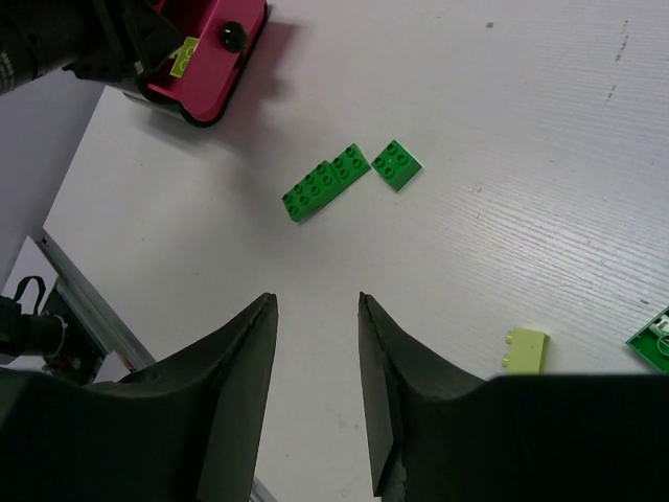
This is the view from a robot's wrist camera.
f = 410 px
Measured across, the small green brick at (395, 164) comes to three centimetres.
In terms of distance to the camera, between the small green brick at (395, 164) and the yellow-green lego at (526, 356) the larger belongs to the small green brick.
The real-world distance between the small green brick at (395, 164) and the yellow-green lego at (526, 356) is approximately nineteen centimetres.
